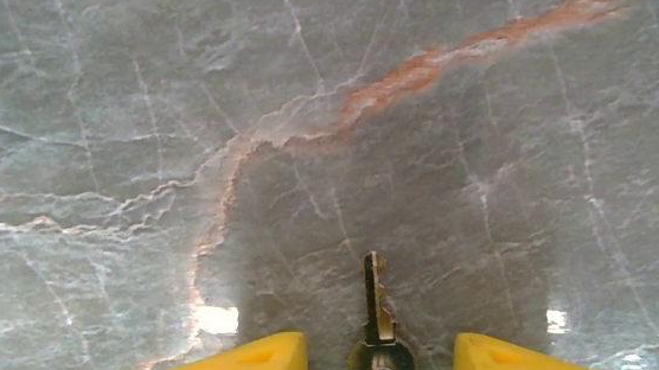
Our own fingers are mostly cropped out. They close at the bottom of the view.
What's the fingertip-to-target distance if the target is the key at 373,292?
It's 13 mm.
